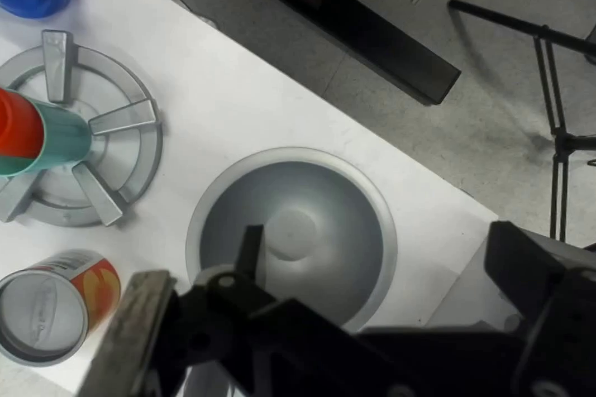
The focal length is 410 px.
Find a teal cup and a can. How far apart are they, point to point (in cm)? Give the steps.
Teal cup: at (67, 132), depth ≈ 27.0 cm
Can: at (39, 312), depth ≈ 27.5 cm
Offset in the image plane ≈ 12.3 cm
Depth offset = 27.5 - 27.0 = 0.5 cm
Total distance = √(offset in the image plane² + depth offset²) = √(12.3² + 0.5²) = 12.3 cm
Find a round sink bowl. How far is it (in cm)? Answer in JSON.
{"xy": [337, 235], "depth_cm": 34.4}
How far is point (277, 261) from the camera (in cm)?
35.2
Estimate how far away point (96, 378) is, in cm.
8.1
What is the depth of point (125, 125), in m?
0.30
